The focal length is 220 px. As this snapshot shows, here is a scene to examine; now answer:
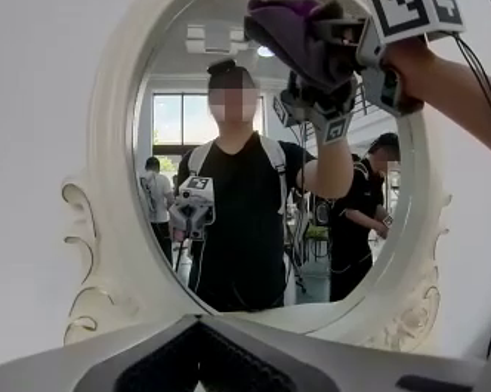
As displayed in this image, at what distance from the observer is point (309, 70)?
0.30 metres

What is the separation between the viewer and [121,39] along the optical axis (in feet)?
0.70

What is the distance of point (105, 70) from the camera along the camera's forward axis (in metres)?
0.21

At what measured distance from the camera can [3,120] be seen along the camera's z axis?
18.2 cm

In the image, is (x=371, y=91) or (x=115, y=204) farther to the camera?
(x=371, y=91)

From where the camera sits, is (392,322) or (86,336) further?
(392,322)

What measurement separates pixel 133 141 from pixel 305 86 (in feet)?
0.93

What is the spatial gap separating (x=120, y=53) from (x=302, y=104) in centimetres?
29.8

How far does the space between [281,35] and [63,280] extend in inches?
17.25

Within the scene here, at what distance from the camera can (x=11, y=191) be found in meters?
0.19

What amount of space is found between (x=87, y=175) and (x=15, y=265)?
0.579ft

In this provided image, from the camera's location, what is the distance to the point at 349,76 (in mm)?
297

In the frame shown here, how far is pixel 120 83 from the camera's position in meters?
0.22

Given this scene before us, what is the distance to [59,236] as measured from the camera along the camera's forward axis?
20.8 centimetres

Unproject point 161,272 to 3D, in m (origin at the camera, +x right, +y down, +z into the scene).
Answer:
(-0.094, 0.089, 0.234)

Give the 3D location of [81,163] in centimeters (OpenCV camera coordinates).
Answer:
(-18.7, -4.1, 21.4)

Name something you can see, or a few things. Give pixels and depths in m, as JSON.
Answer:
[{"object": "cloth", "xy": [296, 24], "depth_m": 0.272}]
